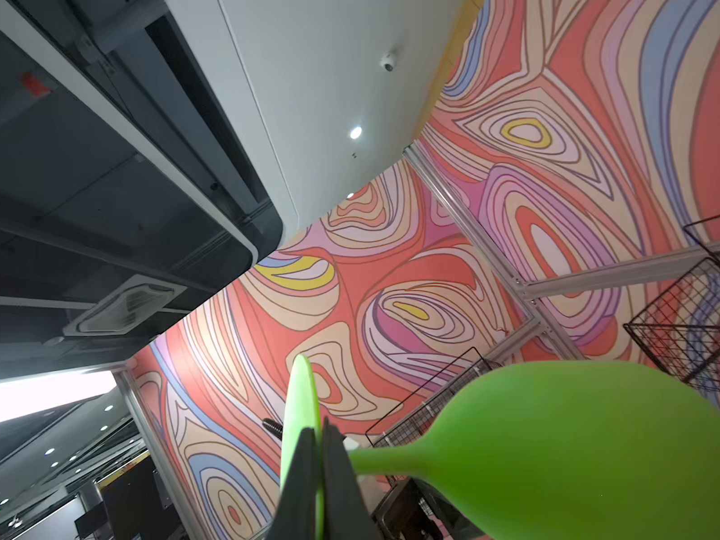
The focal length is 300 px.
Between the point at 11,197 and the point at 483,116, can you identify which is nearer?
the point at 483,116

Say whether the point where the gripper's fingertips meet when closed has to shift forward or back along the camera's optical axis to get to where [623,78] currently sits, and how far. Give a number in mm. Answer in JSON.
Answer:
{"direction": "forward", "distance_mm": 382}

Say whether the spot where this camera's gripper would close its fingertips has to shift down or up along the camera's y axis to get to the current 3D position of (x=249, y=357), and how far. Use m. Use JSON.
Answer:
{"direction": "down", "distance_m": 0.181}

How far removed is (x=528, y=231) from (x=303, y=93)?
6.189 feet

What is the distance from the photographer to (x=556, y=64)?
0.528 metres

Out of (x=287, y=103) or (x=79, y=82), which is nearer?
(x=79, y=82)

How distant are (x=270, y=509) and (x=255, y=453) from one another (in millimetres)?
130

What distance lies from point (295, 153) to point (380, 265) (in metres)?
2.062

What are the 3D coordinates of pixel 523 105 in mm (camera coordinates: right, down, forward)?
(293, -284, 608)

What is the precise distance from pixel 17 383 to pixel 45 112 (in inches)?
87.94

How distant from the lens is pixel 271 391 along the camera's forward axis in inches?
31.52

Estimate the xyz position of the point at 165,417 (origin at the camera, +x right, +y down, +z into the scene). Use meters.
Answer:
(-0.539, 0.383, 0.764)

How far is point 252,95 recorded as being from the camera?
1.823 m

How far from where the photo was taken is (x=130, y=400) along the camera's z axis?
0.746m

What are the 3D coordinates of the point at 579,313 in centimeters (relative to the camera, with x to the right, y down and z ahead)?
(49.8, 9.5, 78.8)

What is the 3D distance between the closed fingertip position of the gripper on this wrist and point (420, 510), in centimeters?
31.7

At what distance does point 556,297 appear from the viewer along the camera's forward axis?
816 mm

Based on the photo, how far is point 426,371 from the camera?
0.846m

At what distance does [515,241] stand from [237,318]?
76.0 centimetres

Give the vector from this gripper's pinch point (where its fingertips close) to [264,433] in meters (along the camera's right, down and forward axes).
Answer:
(-0.244, 0.362, 0.689)

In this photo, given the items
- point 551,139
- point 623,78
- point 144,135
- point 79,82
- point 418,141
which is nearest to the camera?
point 623,78

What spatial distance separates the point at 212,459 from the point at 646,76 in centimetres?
109.0

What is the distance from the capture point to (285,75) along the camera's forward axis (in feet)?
6.133

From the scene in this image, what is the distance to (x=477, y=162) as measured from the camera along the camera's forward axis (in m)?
0.774

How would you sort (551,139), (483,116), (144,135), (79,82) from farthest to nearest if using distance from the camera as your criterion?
(144,135) > (79,82) > (483,116) > (551,139)

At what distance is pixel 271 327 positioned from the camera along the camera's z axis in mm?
827

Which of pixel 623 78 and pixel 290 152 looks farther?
pixel 290 152
